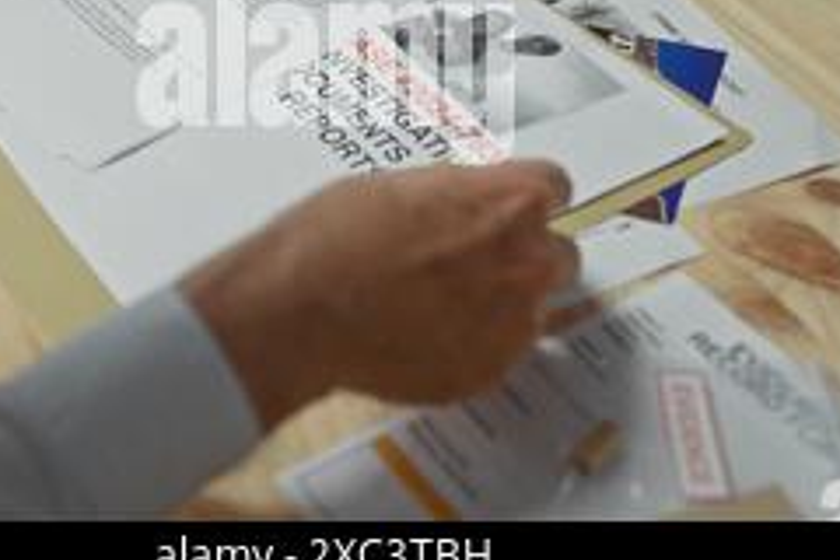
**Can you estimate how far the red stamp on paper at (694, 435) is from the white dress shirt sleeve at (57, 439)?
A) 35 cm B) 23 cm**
B)

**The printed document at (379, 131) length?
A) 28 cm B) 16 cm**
A)

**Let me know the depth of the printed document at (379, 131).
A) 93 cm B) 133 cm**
A)

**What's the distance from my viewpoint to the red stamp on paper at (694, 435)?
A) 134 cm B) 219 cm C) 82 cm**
C)

